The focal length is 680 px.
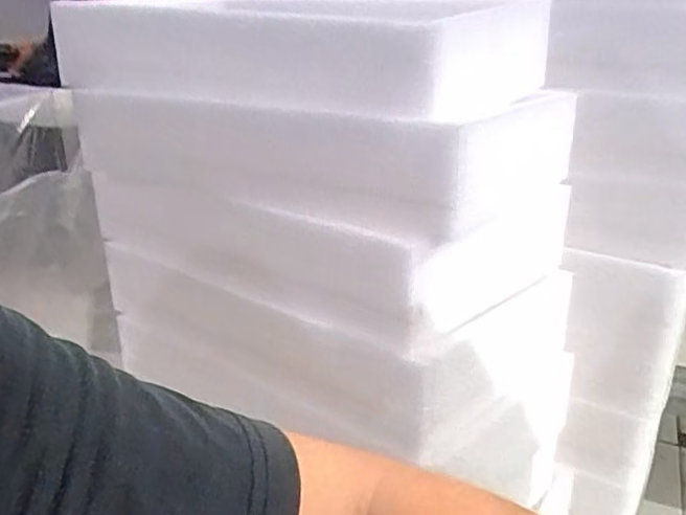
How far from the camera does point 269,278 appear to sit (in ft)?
2.395

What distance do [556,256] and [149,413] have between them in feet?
2.270

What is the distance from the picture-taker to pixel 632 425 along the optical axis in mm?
933

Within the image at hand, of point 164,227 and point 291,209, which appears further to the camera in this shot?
point 164,227

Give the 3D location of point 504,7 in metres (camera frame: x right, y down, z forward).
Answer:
(0.192, -0.296, 0.810)

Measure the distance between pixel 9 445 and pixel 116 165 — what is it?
0.669m

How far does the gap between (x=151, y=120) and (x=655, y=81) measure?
1.889ft

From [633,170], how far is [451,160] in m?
0.402

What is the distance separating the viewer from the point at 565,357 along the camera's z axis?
88.5cm

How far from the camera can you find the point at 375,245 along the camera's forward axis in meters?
0.620

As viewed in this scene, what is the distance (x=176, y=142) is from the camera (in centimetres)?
75.6

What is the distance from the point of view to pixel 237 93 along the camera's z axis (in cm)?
69.8

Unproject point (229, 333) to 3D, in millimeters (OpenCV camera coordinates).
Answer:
(-133, 89, 803)

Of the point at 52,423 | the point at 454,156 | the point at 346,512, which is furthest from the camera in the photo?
the point at 454,156

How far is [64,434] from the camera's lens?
0.228 metres

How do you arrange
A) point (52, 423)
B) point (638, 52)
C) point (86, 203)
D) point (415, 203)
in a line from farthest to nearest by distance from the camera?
point (86, 203) → point (638, 52) → point (415, 203) → point (52, 423)

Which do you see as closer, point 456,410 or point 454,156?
point 454,156

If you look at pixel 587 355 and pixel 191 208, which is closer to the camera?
pixel 191 208

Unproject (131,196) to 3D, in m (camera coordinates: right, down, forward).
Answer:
(-0.264, -0.076, 0.850)

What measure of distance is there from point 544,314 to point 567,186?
160 mm

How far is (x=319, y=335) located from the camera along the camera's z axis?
2.291ft

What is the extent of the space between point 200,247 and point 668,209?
1.954 feet

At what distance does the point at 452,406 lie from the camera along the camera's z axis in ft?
2.145
